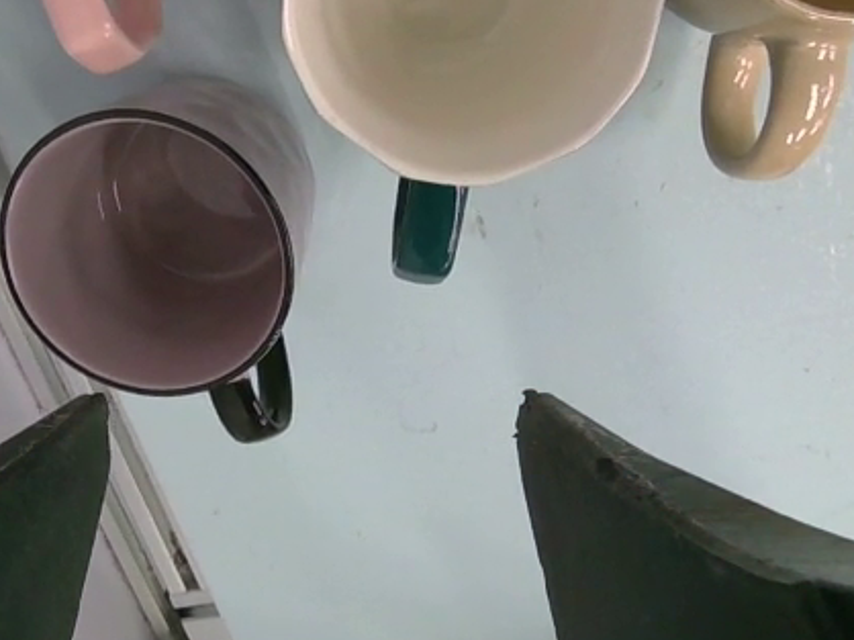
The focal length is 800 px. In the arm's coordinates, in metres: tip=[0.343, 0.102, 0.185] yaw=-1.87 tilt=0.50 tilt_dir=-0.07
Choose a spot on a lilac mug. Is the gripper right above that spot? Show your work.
Lilac mug: pixel (156, 219)
Where the gripper would land: (373, 193)
Gap right in the picture ≈ -0.085 m
Gap up in the picture ≈ -0.010 m
Picture right, in the arm's axes = (cos(yaw), sin(yaw)) = (cos(-1.87), sin(-1.87)) = (-0.295, -0.956)
Picture up, in the arm's axes = (-sin(yaw), cos(yaw)) = (0.956, -0.295)
Move = gap right * picture right + gap up * picture up = -0.085 * (-0.295, -0.956) + (-0.010) * (0.956, -0.295) = (0.016, 0.084) m
Goal = tip + move = (0.343, 0.102) + (0.016, 0.084) = (0.359, 0.186) m
Distance to move = sqrt(0.016^2 + 0.084^2) = 0.086 m
Lined up (within 0.02 m)? 0.086 >= 0.02, so no
